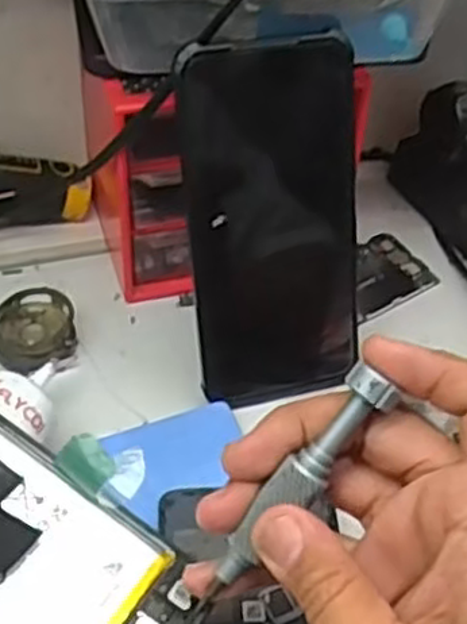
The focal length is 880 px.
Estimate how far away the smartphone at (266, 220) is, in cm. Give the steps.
Edge pixels: (259, 41), (288, 398)
Real size across the line of sight ~ 15.9 cm
Size in pixels = sqrt((288 - 259)**2 + (398 - 41)**2) = 358 px
Depth = focal length * real size / size in pixels = 880 * 15.9 / 358 = 39.1 cm
